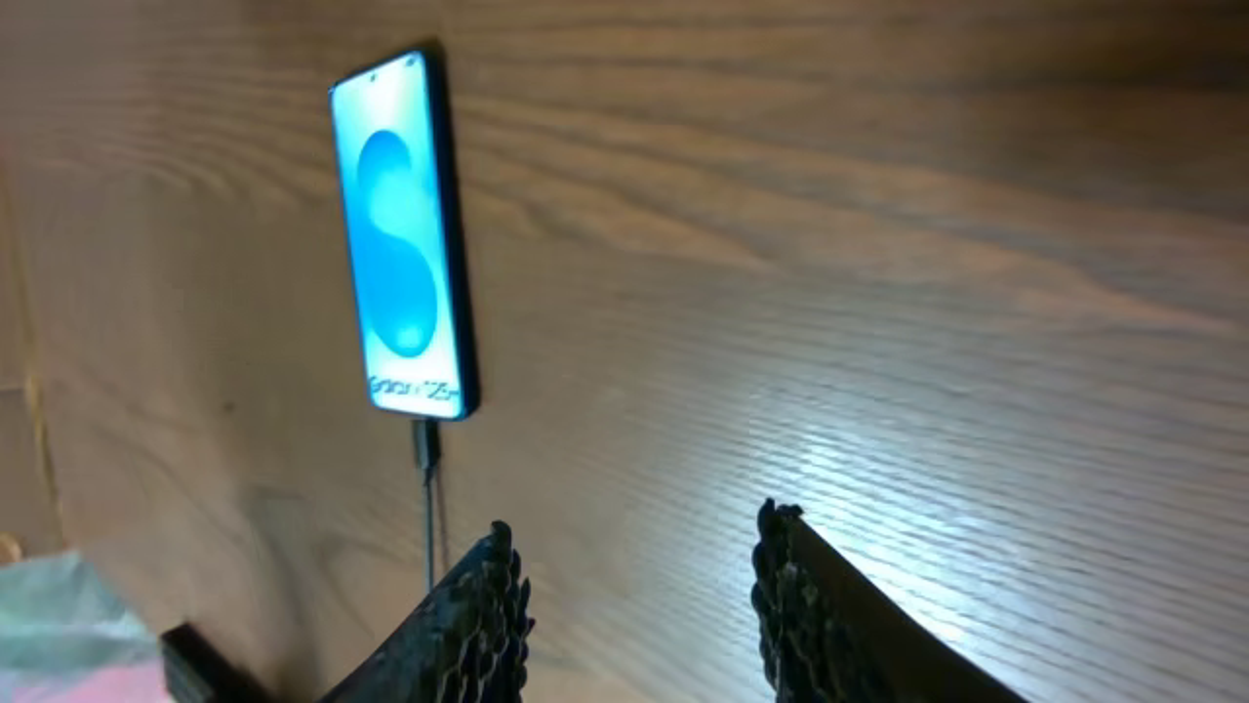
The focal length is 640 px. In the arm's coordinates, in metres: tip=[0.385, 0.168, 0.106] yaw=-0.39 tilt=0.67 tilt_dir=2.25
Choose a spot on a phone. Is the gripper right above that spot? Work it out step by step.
Phone: pixel (387, 100)
Spot straight below the gripper: (841, 428)
Error right in the image ≈ -0.191 m
Error up in the image ≈ 0.118 m
Image right, in the arm's axes = (cos(yaw), sin(yaw)) = (cos(-0.39), sin(-0.39)) = (0.925, -0.380)
Image up, in the arm's axes = (-sin(yaw), cos(yaw)) = (0.380, 0.925)
Move = error right · image right + error up · image up = -0.191 · (0.925, -0.380) + 0.118 · (0.380, 0.925) = (-0.132, 0.182) m
New position = tip + move = (0.385, 0.168) + (-0.132, 0.182) = (0.253, 0.350) m
Distance to move = √((-0.132)² + 0.182²) = 0.225 m
Lined up (within 0.02 m)? 0.225 ≥ 0.02, so no
